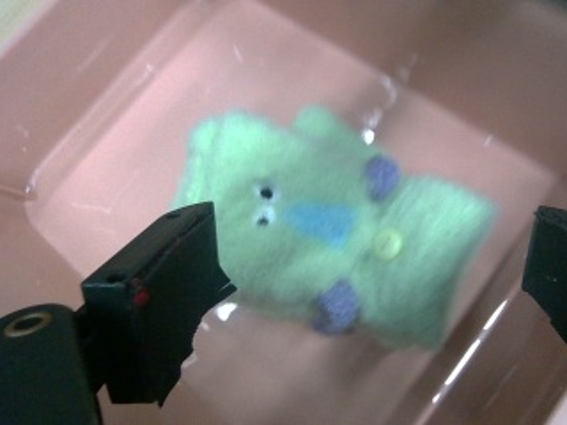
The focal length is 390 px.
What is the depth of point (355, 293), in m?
0.135
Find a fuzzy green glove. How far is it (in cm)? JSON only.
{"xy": [351, 238], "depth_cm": 13.6}
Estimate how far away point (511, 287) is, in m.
0.162
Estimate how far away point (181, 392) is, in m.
0.161
